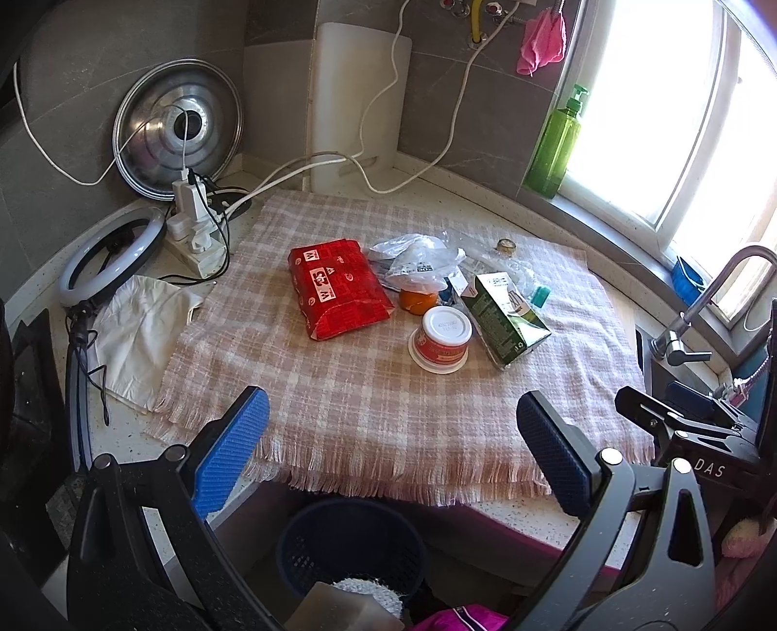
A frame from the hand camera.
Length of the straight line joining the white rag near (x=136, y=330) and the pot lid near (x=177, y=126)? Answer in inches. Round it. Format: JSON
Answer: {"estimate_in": 15}
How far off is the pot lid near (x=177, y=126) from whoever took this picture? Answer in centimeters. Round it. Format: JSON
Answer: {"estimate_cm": 37}
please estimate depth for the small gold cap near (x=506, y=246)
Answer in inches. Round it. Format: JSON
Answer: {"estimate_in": 20}
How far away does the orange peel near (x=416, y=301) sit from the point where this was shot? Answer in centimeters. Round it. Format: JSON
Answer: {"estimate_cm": 35}
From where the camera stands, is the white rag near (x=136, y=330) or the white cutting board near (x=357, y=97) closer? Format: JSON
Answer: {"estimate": "white rag"}
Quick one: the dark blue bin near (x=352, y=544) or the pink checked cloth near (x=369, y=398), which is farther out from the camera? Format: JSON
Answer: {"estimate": "dark blue bin"}
